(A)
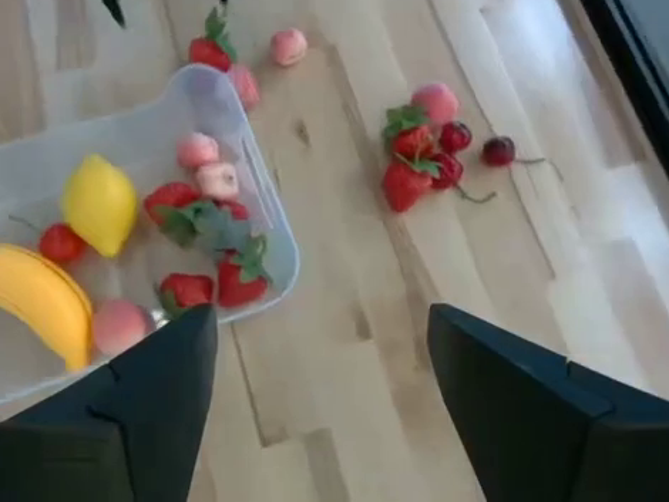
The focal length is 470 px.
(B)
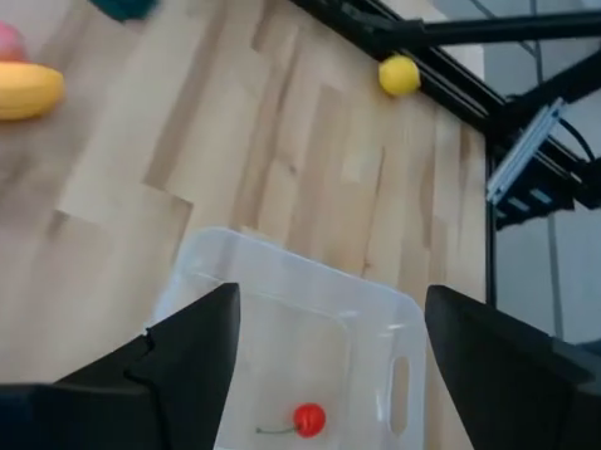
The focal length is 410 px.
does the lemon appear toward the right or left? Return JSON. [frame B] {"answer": "right"}
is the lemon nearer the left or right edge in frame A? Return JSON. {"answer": "left"}
